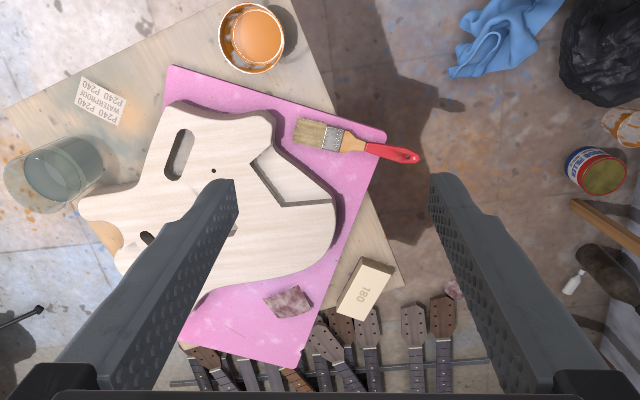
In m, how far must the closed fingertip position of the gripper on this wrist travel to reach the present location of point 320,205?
0.48

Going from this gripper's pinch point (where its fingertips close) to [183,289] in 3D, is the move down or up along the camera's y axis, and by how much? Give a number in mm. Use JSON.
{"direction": "down", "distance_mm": 28}

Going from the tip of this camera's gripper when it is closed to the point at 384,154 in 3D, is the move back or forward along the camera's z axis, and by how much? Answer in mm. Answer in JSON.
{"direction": "forward", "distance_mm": 474}

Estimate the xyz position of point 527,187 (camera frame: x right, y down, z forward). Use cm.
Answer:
(55.5, -3.3, 105.9)

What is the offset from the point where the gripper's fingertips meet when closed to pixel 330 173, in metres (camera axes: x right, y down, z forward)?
(0.013, -0.042, 0.504)

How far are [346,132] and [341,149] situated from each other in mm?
29

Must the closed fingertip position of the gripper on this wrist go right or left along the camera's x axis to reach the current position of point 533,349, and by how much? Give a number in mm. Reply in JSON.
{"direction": "right", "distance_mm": 38}

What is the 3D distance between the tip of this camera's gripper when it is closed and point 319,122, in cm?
47.5

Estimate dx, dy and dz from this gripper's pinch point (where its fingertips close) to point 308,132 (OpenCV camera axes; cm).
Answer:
(-2.3, -10.5, 46.1)

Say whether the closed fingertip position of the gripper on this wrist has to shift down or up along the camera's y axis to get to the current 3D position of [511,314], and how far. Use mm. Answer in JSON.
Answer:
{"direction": "down", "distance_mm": 28}

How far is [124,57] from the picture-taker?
2.011 feet

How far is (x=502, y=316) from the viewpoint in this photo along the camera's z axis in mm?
88

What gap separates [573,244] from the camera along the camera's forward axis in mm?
1129

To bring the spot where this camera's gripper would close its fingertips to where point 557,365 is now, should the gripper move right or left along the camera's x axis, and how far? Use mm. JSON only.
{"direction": "right", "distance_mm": 40}

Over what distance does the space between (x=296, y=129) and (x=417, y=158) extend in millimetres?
201

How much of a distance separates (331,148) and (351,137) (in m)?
0.04

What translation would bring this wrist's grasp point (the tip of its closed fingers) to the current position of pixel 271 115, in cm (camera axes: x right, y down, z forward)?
(-8.1, -13.1, 45.7)

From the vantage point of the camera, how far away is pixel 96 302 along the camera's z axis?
51.64 inches

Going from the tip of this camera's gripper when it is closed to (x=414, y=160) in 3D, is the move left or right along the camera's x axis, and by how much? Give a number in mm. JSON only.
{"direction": "right", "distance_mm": 149}

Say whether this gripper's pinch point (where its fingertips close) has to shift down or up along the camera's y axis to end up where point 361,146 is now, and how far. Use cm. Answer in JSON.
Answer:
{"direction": "up", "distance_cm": 8.3}
